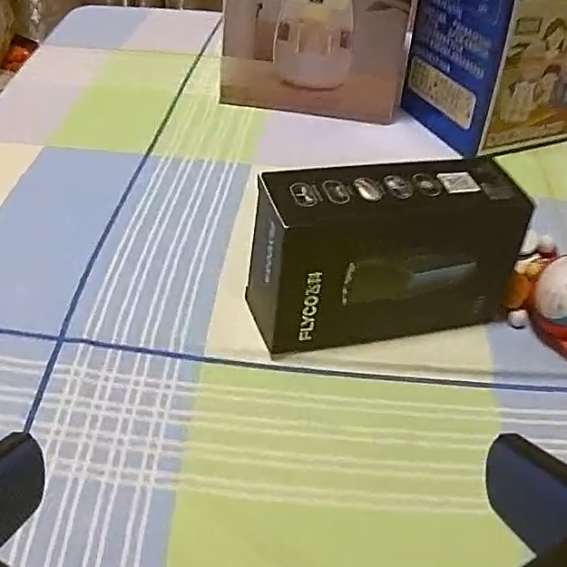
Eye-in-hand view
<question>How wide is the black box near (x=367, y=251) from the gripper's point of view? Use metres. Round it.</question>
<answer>0.09 metres</answer>
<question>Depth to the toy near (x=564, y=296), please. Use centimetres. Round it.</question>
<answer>32 centimetres</answer>
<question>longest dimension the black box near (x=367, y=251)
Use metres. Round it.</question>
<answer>0.13 metres</answer>
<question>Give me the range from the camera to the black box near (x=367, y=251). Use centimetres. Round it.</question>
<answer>30 centimetres</answer>
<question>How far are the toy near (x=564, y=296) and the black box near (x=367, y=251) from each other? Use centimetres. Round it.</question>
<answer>11 centimetres</answer>
